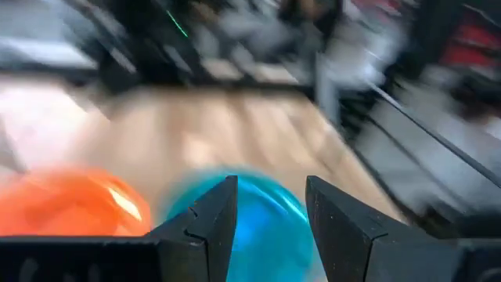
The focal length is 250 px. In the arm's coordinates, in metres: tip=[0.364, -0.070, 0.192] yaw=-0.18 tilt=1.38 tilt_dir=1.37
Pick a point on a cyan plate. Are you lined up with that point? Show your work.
Cyan plate: at (269, 215)
Where the gripper would land, going straight down: below the image
Error right in the image: about 0.028 m
Error up in the image: about 0.124 m
Image right, in the arm's axes = (cos(yaw), sin(yaw)) = (cos(-0.18), sin(-0.18)) = (0.984, -0.179)
Image up, in the arm's axes = (-sin(yaw), cos(yaw)) = (0.179, 0.984)
Move = error right * image right + error up * image up = 0.028 * (0.984, -0.179) + 0.124 * (0.179, 0.984) = (0.050, 0.117) m
Goal = tip + move = (0.364, -0.070) + (0.050, 0.117) = (0.414, 0.047) m
Distance to move = sqrt(0.050^2 + 0.117^2) = 0.127 m
Lined up (within 0.02 m)? 0.127 >= 0.02, so no
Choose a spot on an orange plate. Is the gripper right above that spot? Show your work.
Orange plate: at (70, 204)
Where the gripper would land, going straight down: below the image
Error right in the image: about -0.184 m
Error up in the image: about 0.107 m
Image right, in the arm's axes = (cos(yaw), sin(yaw)) = (cos(-0.18), sin(-0.18)) = (0.984, -0.179)
Image up, in the arm's axes = (-sin(yaw), cos(yaw)) = (0.179, 0.984)
Move = error right * image right + error up * image up = -0.184 * (0.984, -0.179) + 0.107 * (0.179, 0.984) = (-0.162, 0.138) m
Goal = tip + move = (0.364, -0.070) + (-0.162, 0.138) = (0.202, 0.068) m
Distance to move = sqrt((-0.162)^2 + 0.138^2) = 0.213 m
Lined up (within 0.02 m)? 0.213 >= 0.02, so no
